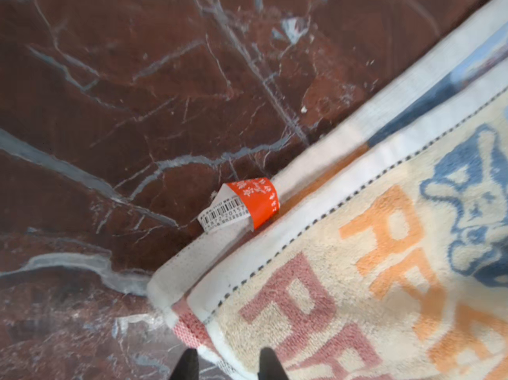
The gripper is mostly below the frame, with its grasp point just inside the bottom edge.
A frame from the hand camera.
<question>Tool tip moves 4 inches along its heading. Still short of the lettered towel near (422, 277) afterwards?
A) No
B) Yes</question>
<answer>A</answer>
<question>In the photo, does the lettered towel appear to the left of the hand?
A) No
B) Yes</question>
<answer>A</answer>
